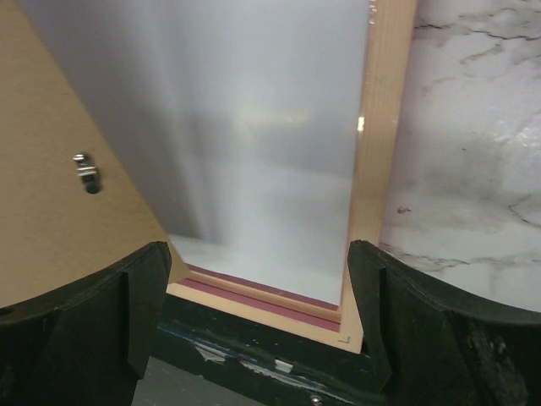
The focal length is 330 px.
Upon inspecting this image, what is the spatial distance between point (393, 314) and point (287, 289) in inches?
6.32

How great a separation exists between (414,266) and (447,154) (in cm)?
7.3

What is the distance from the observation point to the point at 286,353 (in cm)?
29.2

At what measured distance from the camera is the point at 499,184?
162 millimetres

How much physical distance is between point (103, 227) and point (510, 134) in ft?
0.679

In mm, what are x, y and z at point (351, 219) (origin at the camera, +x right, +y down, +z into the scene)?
(44, 8, 188)

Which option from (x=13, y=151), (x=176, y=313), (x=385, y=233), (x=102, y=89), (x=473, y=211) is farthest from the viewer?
(x=176, y=313)

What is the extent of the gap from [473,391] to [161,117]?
216 mm

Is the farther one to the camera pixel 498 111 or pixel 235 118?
pixel 235 118

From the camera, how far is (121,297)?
10.0 cm

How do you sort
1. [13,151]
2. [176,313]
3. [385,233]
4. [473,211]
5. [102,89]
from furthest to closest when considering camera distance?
1. [176,313]
2. [102,89]
3. [385,233]
4. [473,211]
5. [13,151]

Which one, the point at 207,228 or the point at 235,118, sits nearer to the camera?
the point at 235,118

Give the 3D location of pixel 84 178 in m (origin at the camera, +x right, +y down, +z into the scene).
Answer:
(-0.093, -0.013, 0.163)

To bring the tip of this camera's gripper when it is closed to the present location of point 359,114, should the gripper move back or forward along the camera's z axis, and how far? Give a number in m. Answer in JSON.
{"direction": "forward", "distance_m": 0.023}

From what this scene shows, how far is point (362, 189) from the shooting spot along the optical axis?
0.174 metres

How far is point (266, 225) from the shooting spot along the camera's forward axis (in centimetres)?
23.1

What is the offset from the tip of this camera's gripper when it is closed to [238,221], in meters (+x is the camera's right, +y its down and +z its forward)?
(-0.018, -0.008, 0.090)

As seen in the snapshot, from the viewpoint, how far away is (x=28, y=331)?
6.2cm

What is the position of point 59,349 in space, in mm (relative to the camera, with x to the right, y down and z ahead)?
(-46, 32, 71)

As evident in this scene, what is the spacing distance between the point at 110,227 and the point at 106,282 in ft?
0.311

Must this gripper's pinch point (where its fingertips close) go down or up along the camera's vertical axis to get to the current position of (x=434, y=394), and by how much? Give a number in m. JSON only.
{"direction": "down", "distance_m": 0.024}

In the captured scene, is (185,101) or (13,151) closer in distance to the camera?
(13,151)

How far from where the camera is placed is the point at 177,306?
1.066ft

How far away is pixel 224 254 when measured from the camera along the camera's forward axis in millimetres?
261

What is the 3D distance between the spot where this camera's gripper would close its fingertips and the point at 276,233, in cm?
8.2

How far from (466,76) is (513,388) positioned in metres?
0.135

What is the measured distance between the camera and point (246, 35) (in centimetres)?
17.5
